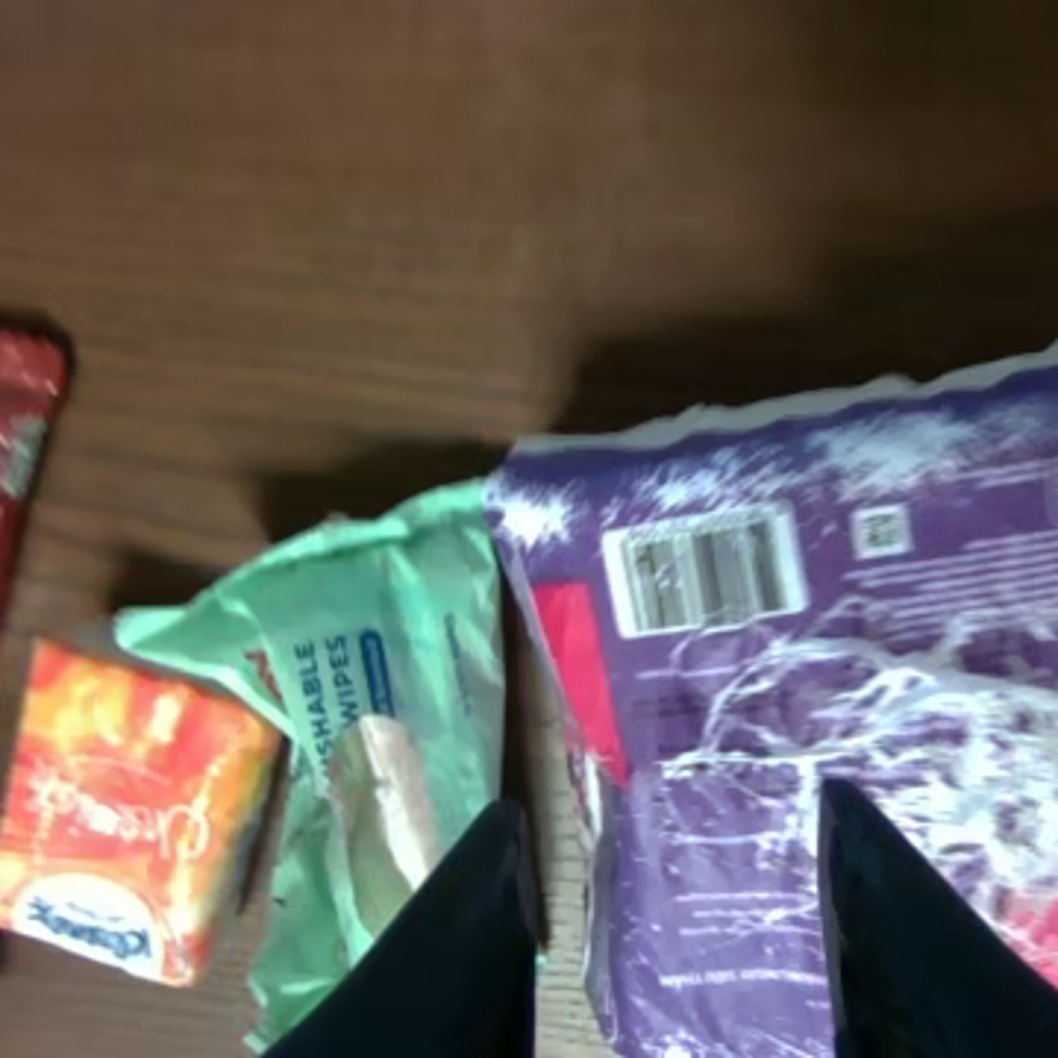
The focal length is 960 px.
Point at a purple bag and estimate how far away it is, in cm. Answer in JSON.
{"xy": [877, 586], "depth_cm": 15.4}
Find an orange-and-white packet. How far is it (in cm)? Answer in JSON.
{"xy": [145, 753], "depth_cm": 20.4}
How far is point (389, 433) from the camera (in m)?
0.218
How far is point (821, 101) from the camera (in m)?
0.201
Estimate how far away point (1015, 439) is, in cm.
15.0
